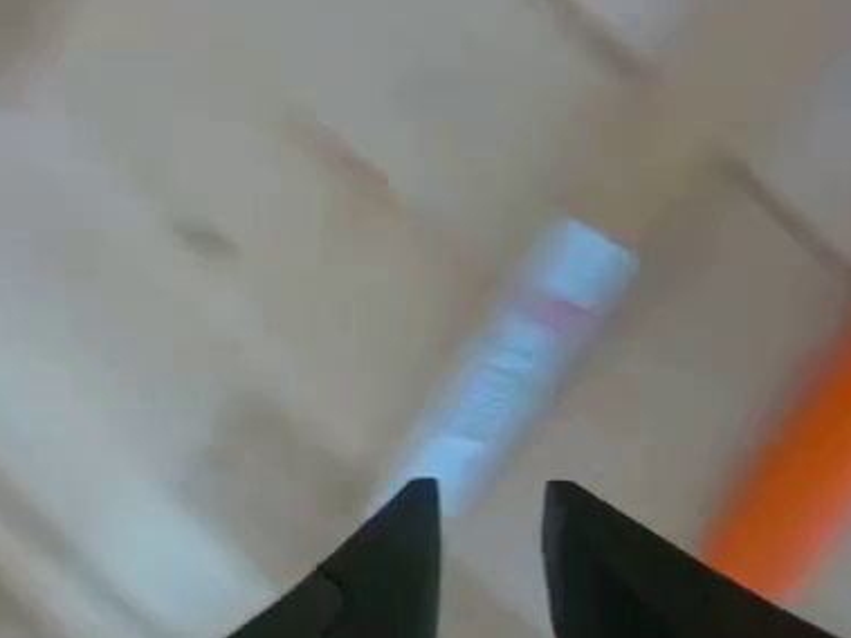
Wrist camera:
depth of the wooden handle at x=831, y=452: 12.9 centimetres
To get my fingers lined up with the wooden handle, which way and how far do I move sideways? right 6.1 centimetres
